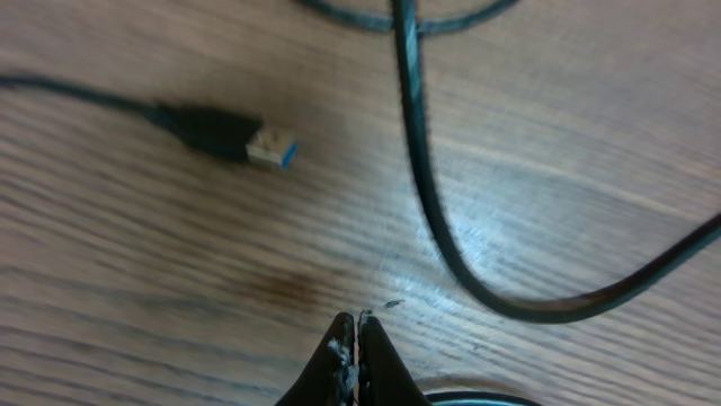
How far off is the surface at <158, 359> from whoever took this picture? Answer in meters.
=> About 0.128 m
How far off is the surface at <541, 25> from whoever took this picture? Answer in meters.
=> About 0.146 m
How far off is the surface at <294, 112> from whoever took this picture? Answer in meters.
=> About 0.136 m
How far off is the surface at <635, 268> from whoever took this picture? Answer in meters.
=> About 0.145 m
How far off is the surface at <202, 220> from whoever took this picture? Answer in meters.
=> About 0.131 m
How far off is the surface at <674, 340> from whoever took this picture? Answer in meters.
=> About 0.145 m
